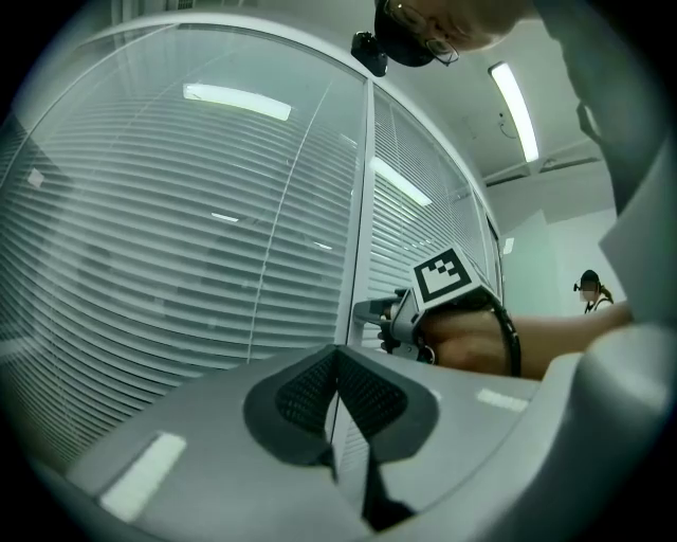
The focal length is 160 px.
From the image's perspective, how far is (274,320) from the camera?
23.9 centimetres

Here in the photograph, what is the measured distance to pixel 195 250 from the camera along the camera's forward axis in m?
0.190

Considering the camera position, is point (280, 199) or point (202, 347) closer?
point (202, 347)

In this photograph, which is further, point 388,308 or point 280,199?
point 280,199

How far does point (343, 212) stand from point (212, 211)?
0.813 ft

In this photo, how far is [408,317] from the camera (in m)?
0.156

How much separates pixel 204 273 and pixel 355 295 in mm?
251

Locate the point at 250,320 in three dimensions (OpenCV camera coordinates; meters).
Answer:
(-0.137, 0.079, 0.220)

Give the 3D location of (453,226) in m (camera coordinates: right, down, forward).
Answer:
(0.534, -0.201, 0.645)

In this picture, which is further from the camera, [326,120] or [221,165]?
[326,120]

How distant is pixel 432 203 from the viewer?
1.851 feet

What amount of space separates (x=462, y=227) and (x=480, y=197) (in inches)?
39.76

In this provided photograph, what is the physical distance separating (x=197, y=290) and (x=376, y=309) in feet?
0.853

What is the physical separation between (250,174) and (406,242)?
1.353ft

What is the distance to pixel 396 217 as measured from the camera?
1.389 ft

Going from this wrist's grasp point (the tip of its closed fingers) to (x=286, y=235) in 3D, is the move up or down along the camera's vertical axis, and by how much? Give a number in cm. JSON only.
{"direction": "up", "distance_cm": 11.1}

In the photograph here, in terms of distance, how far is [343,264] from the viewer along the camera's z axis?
31.5 cm

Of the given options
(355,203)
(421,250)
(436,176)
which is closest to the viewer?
(355,203)

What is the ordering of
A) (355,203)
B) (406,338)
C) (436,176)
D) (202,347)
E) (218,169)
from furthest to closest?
(436,176)
(355,203)
(218,169)
(202,347)
(406,338)

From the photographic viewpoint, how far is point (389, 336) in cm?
19.5

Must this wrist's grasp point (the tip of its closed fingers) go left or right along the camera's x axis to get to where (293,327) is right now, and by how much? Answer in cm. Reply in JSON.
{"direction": "left", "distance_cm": 8.4}

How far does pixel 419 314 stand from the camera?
0.475 feet

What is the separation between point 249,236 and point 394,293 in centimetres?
33.3

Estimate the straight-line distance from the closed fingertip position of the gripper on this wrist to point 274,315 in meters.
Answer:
0.173

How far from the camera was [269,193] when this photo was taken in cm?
25.9

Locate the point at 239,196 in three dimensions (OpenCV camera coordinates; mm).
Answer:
(-169, -123, 232)

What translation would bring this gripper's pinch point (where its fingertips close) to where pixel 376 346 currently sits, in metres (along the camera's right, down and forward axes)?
(0.071, 0.115, 0.210)
